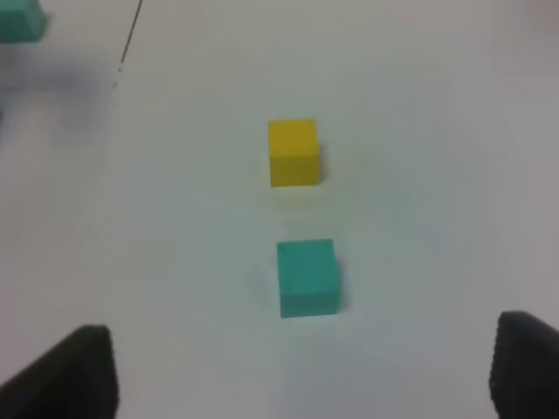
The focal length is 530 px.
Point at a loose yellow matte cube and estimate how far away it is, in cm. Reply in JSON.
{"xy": [293, 153], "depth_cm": 40.8}
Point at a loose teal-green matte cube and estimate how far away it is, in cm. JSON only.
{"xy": [307, 278], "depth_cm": 34.7}
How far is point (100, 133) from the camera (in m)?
0.466
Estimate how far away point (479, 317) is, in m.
0.370
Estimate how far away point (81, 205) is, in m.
0.419
